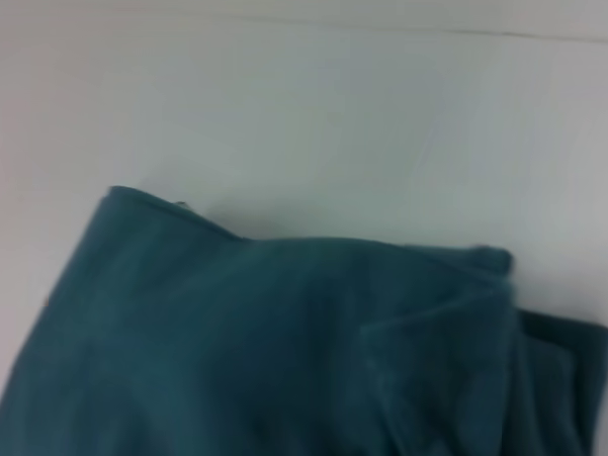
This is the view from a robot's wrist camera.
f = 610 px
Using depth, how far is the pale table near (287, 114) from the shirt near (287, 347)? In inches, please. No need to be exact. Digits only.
8
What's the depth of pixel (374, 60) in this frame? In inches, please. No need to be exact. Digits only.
15
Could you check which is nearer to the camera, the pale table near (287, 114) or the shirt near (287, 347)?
shirt
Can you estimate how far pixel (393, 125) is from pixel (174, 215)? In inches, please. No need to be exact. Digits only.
5
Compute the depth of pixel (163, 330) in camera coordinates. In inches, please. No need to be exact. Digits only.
9
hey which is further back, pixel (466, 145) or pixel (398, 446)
pixel (466, 145)
